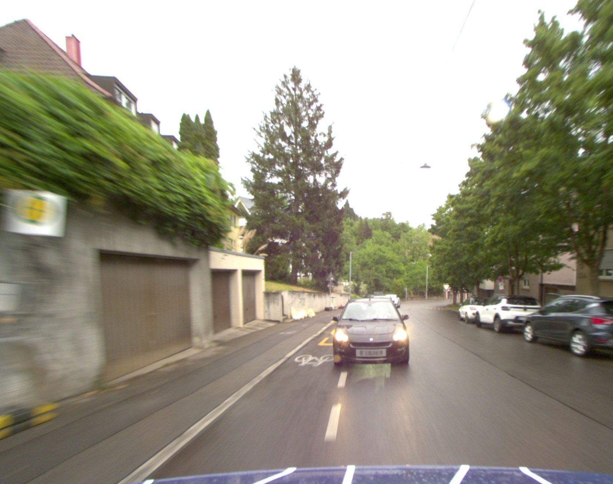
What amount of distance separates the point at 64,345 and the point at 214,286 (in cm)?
665

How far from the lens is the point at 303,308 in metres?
20.7

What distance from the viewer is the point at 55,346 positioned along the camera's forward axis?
16.4ft

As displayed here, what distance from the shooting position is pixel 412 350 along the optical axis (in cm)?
909

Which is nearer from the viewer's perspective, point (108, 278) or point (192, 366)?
point (108, 278)

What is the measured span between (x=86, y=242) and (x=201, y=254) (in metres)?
3.74

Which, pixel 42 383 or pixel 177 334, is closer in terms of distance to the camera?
pixel 42 383

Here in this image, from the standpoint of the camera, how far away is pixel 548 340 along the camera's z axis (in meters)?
8.46

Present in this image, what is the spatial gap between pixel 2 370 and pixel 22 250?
4.88 ft

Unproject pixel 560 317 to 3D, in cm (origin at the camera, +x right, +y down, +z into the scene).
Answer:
(707, 204, 829)

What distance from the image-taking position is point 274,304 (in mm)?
16228

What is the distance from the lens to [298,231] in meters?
32.8

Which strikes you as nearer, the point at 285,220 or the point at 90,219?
the point at 90,219

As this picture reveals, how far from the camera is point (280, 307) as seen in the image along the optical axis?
16.2 m

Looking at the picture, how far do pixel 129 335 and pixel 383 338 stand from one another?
5.08m

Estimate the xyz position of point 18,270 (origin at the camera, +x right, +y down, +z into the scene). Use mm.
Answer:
(-3507, 404, 4700)

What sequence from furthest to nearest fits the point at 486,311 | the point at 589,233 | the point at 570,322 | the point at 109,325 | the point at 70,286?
1. the point at 486,311
2. the point at 589,233
3. the point at 570,322
4. the point at 109,325
5. the point at 70,286

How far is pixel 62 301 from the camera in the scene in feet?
17.2

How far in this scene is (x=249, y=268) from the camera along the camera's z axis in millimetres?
14664

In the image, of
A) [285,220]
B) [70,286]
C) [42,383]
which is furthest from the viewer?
[285,220]

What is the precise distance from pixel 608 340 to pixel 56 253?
10481mm

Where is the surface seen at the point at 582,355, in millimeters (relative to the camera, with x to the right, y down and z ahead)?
(6668, 2672, 6983)

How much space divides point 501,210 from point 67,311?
55.2ft
